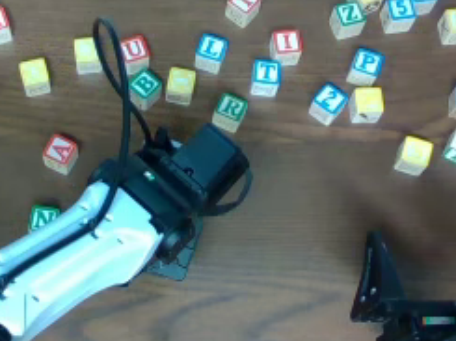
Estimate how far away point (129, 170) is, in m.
0.624
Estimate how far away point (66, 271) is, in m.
0.520
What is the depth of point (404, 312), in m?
0.701
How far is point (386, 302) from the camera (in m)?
0.690
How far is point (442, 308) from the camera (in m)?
0.695
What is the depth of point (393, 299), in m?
0.690
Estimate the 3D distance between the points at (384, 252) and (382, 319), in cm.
5.7
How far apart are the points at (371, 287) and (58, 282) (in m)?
0.349
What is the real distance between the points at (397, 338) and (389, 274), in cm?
5.3
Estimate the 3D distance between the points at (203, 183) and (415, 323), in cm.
20.6
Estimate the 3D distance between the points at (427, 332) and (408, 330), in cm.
1.5
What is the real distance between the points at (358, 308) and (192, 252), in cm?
15.8
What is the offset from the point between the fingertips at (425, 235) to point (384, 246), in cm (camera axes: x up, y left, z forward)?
-0.8, 4.6, -3.1
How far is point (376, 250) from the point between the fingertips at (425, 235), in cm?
5.8
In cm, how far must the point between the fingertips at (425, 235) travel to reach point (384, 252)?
6.1
